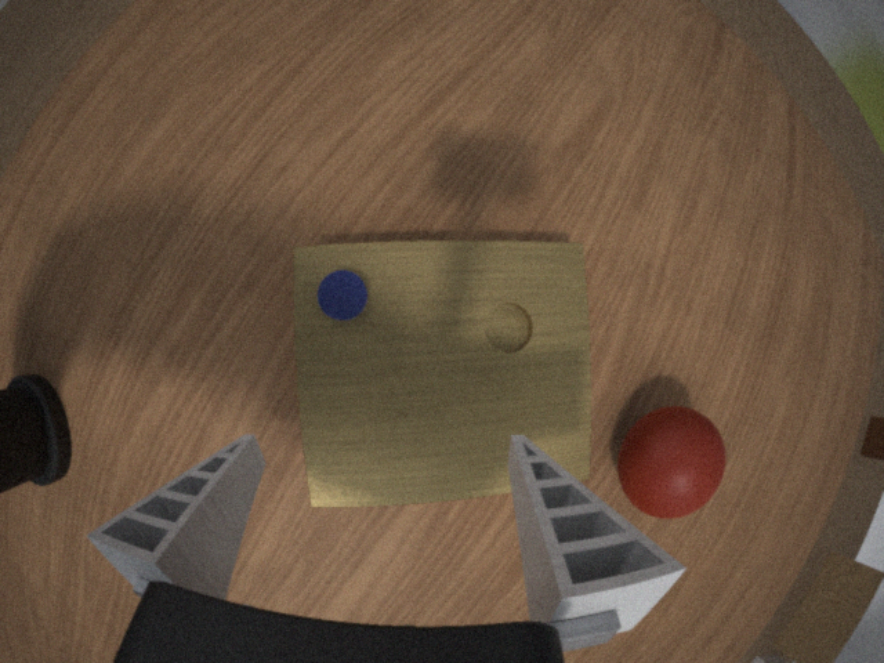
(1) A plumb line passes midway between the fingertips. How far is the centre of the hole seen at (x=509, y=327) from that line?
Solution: 0.080 metres
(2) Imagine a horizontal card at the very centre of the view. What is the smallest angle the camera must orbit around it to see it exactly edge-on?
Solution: 82°
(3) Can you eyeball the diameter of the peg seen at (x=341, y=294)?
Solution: 0.023 metres
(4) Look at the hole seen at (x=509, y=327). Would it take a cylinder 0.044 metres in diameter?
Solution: No
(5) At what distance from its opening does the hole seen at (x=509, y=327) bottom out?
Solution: 0.006 metres
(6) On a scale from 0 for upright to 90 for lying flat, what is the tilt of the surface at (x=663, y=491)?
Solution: 41°
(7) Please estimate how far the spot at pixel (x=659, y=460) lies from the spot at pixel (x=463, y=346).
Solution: 0.128 metres
